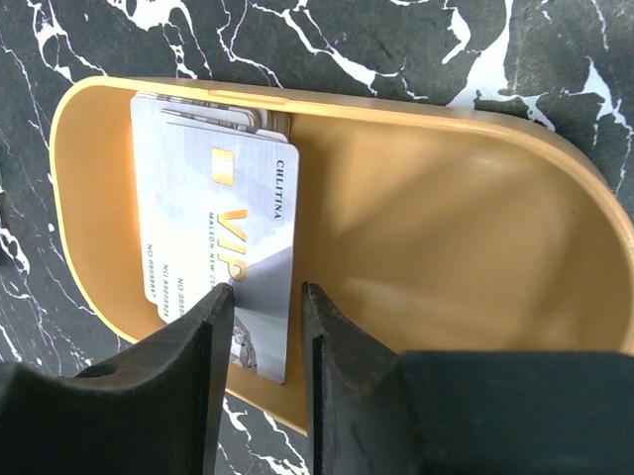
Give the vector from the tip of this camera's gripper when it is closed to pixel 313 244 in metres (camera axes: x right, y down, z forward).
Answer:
(0.017, -0.016, 0.013)

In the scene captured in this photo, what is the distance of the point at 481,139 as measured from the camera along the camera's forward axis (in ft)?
0.403

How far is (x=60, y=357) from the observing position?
30.2 centimetres

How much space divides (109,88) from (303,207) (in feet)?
0.259

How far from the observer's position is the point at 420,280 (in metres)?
0.145

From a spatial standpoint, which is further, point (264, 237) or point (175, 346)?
point (264, 237)

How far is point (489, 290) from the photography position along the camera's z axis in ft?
0.444

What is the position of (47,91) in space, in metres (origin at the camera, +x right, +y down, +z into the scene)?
(-0.144, -0.078, 0.219)

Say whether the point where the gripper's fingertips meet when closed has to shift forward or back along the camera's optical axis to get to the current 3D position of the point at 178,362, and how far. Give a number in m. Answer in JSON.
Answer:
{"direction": "back", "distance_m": 0.071}

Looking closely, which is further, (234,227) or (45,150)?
(45,150)

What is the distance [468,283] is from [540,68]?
63mm

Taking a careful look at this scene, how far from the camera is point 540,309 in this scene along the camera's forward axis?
13.0 centimetres

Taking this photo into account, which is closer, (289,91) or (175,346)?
(175,346)

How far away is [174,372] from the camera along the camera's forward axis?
7.2 cm

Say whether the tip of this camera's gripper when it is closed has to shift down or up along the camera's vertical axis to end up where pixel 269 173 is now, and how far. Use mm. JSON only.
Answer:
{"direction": "up", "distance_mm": 39}

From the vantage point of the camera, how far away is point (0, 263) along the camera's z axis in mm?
308

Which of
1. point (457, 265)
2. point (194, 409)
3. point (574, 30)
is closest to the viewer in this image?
point (194, 409)

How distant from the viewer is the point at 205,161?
13.9cm

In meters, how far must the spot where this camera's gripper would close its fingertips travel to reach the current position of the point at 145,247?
0.056

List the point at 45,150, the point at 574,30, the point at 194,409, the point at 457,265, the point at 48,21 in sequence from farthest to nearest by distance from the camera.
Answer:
the point at 45,150
the point at 48,21
the point at 457,265
the point at 574,30
the point at 194,409

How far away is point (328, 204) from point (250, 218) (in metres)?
0.030

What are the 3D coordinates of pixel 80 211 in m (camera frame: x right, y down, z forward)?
(-0.098, -0.011, 0.170)

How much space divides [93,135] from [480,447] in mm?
173

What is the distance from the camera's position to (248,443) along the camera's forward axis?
22.4cm

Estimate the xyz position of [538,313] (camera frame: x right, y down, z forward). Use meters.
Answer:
(0.065, 0.022, 0.130)

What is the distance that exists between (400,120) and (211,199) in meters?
0.070

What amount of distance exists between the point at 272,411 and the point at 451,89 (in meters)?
0.118
